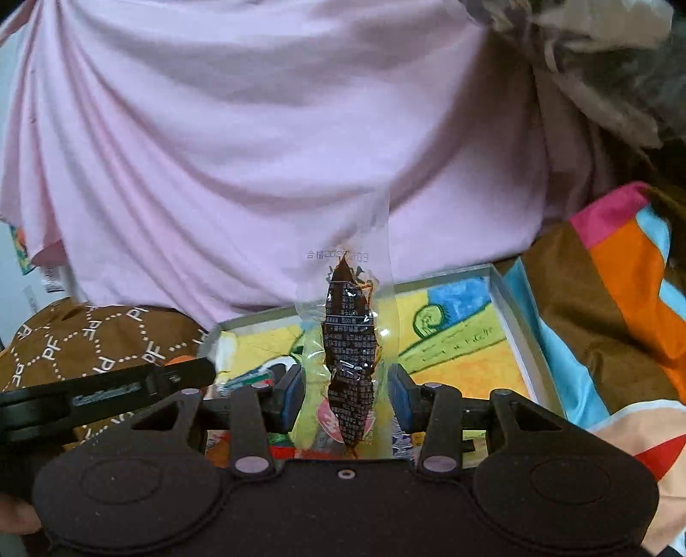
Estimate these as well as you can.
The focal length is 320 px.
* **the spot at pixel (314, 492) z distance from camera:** 4.9 cm.
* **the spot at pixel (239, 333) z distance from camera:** 39.6 cm.
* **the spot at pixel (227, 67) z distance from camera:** 30.5 cm.
